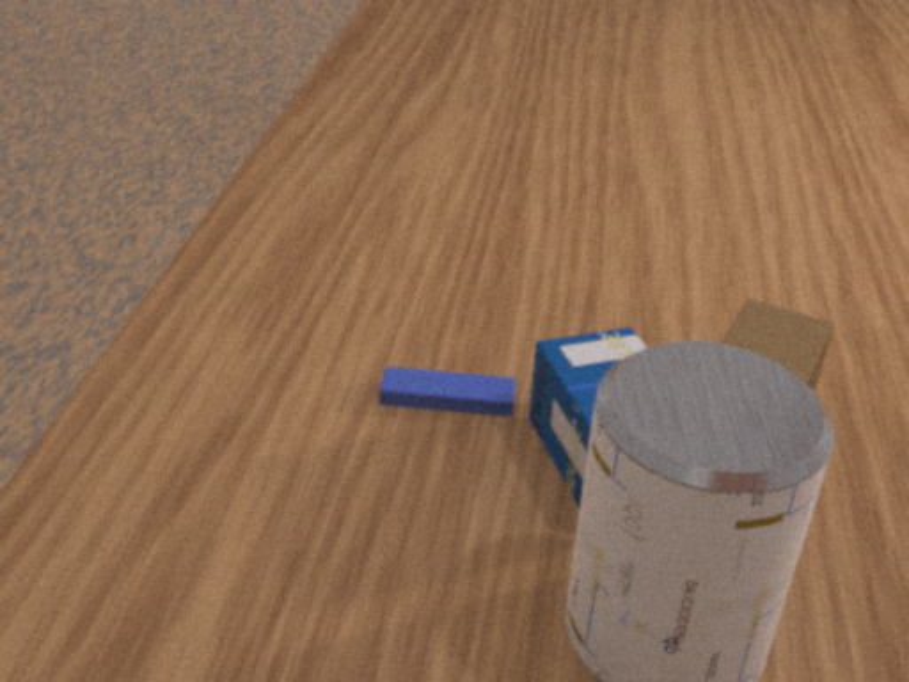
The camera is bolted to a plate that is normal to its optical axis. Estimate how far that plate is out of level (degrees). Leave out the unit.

55

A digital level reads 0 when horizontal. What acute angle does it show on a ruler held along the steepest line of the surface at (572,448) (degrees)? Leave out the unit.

90

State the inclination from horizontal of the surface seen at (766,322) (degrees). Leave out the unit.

0

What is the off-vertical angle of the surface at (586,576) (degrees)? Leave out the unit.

0

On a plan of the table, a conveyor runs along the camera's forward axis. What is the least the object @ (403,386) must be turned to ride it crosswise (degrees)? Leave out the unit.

6

